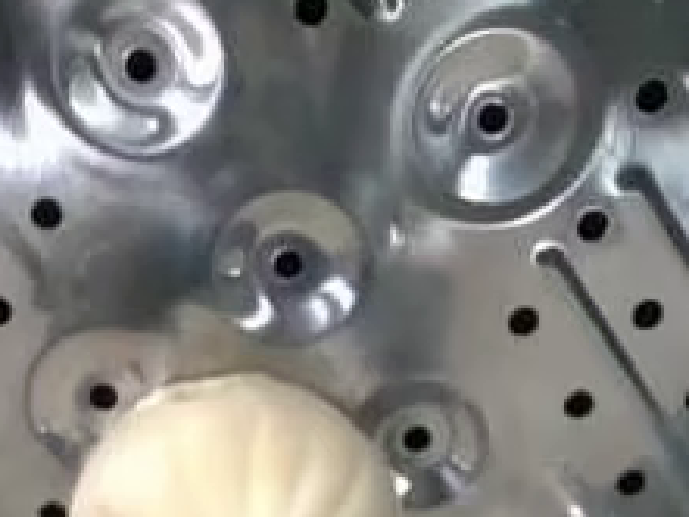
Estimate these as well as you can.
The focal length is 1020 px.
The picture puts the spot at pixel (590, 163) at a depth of 0.221 metres.
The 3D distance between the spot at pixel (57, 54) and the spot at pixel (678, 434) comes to 0.160 metres.
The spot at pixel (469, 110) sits 0.216 metres from the camera.
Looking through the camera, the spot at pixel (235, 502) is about 0.226 metres away.
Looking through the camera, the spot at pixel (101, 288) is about 0.218 metres away.
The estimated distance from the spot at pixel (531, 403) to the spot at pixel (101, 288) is 0.100 metres.
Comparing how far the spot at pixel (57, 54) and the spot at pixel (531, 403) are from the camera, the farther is the spot at pixel (531, 403).
